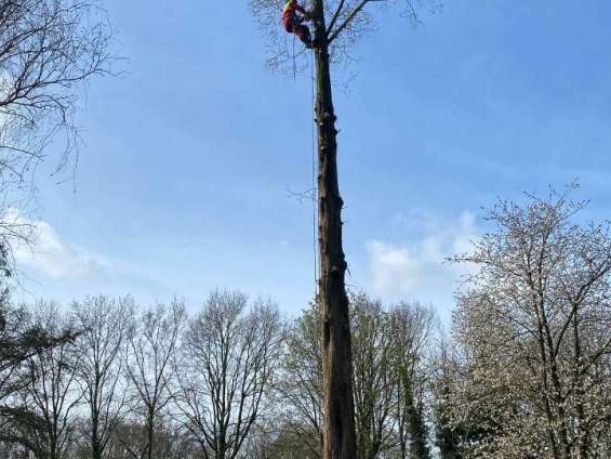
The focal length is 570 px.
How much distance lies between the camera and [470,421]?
46.1ft

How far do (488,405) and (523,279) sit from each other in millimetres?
2990

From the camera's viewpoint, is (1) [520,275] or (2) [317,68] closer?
(2) [317,68]

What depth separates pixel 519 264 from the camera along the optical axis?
1249cm

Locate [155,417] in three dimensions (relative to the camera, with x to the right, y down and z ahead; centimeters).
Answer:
(-752, 938, 2841)

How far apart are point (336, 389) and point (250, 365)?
2482 centimetres

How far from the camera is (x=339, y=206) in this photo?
5.45 metres

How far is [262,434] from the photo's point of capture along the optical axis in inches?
1063

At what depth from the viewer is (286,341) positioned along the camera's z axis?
23.0 metres

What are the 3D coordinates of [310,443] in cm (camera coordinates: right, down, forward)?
(22, 884, 2367)

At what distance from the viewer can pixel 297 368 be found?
2180 centimetres

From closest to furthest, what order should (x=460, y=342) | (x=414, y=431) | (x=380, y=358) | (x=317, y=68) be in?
(x=317, y=68) < (x=460, y=342) < (x=380, y=358) < (x=414, y=431)

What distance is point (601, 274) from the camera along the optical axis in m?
11.7

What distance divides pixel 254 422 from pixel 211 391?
8.72 ft

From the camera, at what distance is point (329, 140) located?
5658 mm

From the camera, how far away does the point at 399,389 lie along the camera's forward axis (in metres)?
23.3

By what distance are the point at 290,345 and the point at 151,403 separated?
34.2 ft

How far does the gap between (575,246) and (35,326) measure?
11.1 meters

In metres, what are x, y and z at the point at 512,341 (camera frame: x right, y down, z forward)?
(4.41, 2.39, 12.29)

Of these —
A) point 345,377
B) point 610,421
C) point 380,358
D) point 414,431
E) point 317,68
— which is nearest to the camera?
point 345,377

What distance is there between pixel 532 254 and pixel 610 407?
3.29 m

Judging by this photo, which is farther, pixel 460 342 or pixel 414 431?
pixel 414 431
